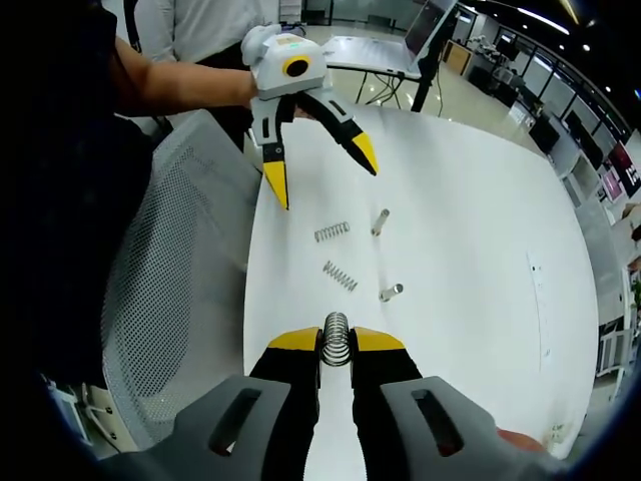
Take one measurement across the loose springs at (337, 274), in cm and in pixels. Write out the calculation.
Physical size: about 5.3 cm
Opposite edges: (325, 265), (355, 288)
Size in pixels = sqrt((355 - 325)^2 + (288 - 265)^2) = 38 px
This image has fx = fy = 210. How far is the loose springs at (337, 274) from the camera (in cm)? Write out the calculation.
Depth = focal length * physical size / size in pixels = 210 * 5.3 / 38 = 29.3 cm
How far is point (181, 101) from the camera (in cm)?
22.0
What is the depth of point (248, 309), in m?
0.262
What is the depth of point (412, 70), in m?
0.320
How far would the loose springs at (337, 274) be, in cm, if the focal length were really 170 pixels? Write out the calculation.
Depth = focal length * physical size / size in pixels = 170 * 5.3 / 38 = 23.7 cm
